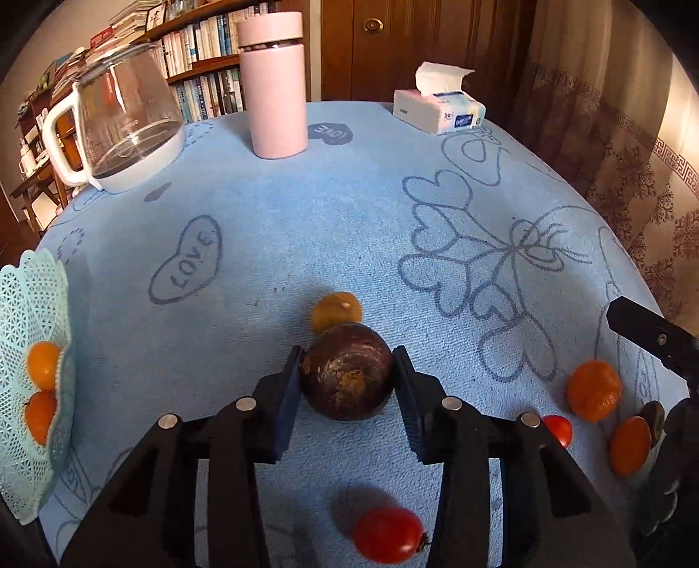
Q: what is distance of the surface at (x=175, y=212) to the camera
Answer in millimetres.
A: 198 millimetres
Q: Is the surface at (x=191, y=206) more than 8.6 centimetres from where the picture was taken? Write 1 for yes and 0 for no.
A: 1
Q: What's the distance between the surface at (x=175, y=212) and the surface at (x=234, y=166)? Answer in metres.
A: 0.084 metres
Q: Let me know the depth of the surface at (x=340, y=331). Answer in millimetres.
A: 107 millimetres
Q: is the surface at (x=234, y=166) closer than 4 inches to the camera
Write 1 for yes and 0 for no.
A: 0
